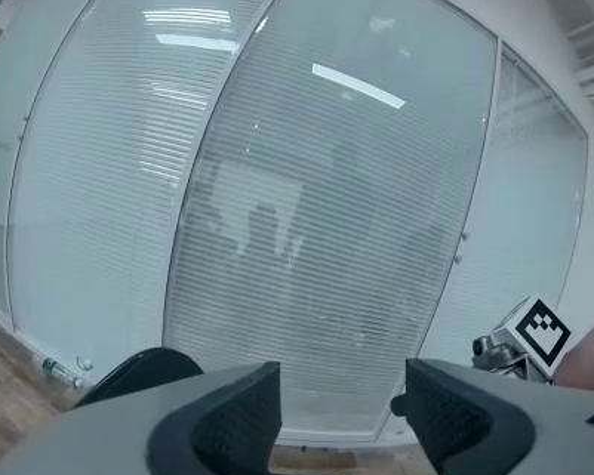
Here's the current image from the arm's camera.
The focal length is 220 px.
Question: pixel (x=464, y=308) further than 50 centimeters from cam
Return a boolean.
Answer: True

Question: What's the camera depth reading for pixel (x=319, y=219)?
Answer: 85 centimeters.

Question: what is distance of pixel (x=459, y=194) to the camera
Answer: 84 centimeters.

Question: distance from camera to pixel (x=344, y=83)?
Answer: 80 centimeters.

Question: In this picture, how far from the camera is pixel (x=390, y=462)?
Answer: 79 centimeters.

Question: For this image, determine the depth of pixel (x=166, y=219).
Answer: 82 centimeters.

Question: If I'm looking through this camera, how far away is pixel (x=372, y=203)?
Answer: 84 centimeters.

